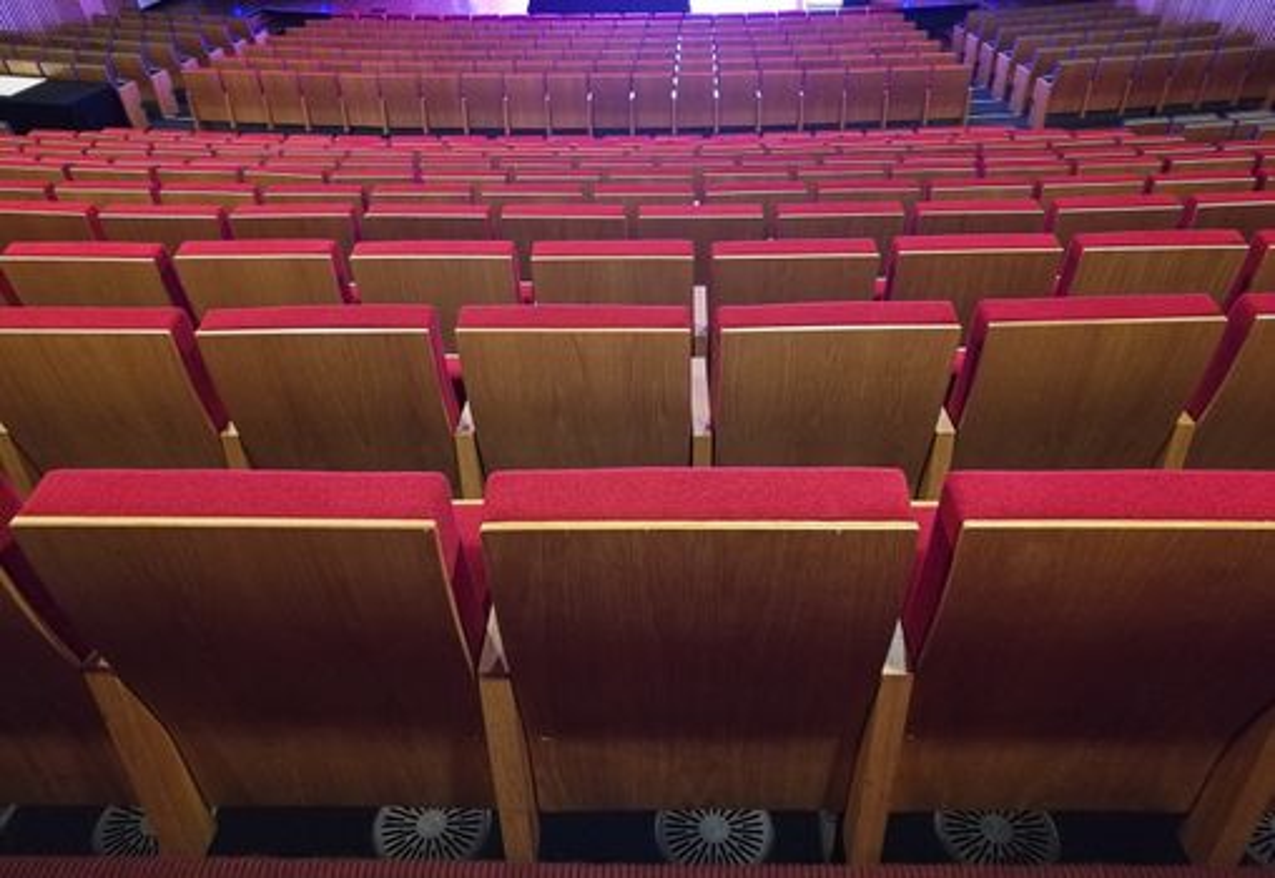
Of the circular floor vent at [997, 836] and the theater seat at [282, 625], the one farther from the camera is the circular floor vent.
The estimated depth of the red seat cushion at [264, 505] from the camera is 44 inches.
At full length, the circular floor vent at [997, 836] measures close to 8 inches.
